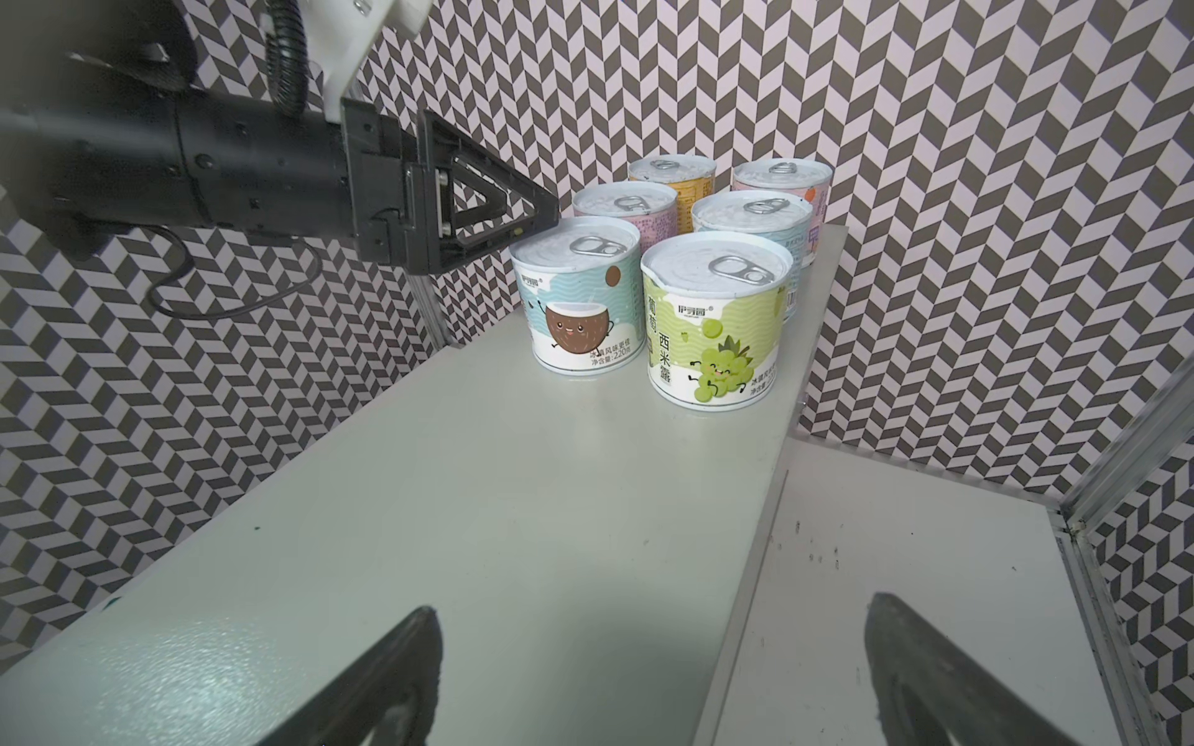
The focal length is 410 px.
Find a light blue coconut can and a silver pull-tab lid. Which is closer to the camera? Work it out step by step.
Light blue coconut can: at (765, 213), depth ~ 24.8 cm
Silver pull-tab lid: at (748, 273), depth ~ 19.2 cm
Comparison: 19.2 < 24.8
Closer: silver pull-tab lid
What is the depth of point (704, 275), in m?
0.193
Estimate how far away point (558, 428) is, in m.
0.210
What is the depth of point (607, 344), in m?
0.244
